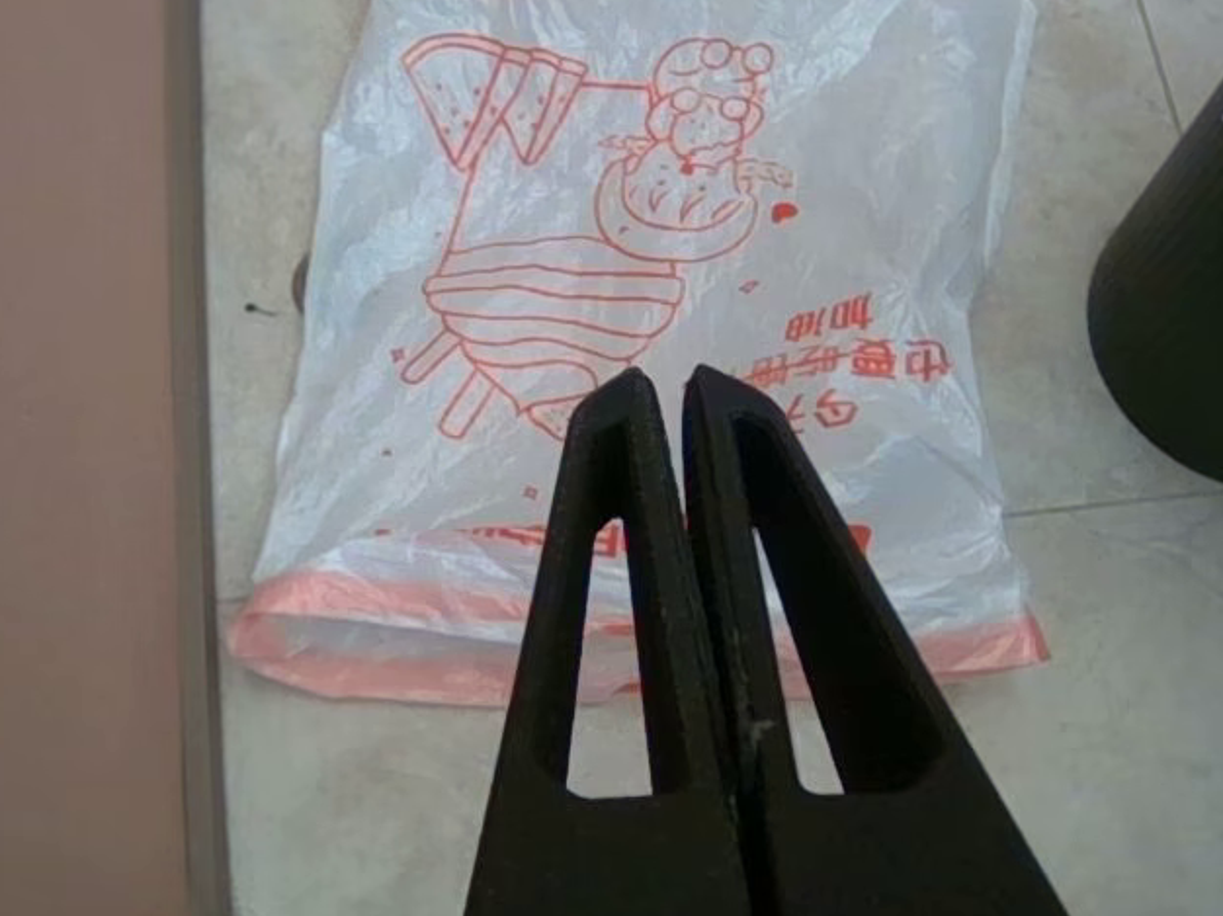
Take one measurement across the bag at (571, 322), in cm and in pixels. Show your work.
Actual size ≈ 35.6 cm
Edges: (307, 307), (970, 346)
Size in the image = √((970 - 307)² + (346 - 307)²) = 664 px
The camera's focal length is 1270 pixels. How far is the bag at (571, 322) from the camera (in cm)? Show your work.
Distance = focal length · actual size / size in the image = 1270 · 35.6 / 664 = 68.1 cm
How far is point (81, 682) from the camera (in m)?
0.484
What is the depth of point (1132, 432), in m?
0.731
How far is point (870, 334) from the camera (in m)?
0.619
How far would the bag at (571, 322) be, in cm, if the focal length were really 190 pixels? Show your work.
Distance = focal length · actual size / size in the image = 190 · 35.6 / 664 = 10.2 cm
